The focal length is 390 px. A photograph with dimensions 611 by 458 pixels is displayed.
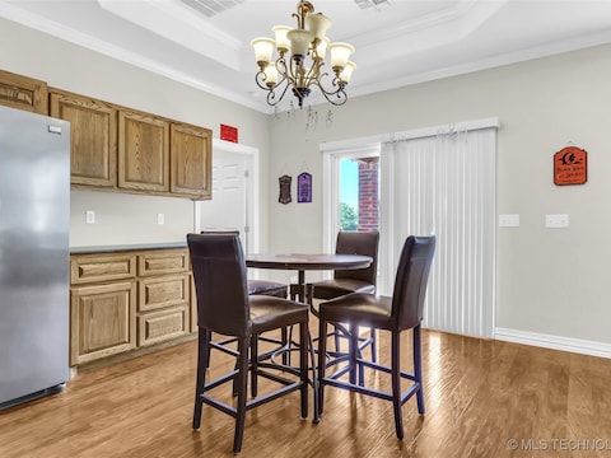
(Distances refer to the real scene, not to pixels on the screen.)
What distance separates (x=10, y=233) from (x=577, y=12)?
418 centimetres

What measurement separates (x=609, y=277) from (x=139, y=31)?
445cm

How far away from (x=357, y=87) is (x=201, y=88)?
1786mm

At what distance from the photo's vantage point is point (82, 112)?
2946 mm

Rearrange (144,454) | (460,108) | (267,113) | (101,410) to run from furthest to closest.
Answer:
(267,113)
(460,108)
(101,410)
(144,454)

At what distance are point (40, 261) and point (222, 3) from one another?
2.45 meters

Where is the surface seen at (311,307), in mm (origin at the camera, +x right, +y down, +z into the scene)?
(36, 521, 2580)

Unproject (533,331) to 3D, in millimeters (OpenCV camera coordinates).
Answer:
(2100, 943, 3621)

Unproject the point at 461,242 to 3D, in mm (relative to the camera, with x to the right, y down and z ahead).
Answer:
(1567, 134, 3943)

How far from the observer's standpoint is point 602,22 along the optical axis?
3.11 m

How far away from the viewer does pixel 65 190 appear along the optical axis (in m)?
2.53

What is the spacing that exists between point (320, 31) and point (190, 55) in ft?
5.66

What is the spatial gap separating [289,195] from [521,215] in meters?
2.72

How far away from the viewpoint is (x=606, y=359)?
327 cm

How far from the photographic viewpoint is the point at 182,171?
12.3 ft

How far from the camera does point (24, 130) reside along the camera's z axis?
231 centimetres

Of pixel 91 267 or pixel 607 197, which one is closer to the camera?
pixel 91 267

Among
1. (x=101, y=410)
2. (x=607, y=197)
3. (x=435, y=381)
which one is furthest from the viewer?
(x=607, y=197)

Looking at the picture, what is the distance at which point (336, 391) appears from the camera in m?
2.58

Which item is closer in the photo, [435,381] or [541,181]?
[435,381]

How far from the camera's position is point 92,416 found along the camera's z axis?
220cm

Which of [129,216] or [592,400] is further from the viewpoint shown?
[129,216]

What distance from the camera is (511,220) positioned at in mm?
3724
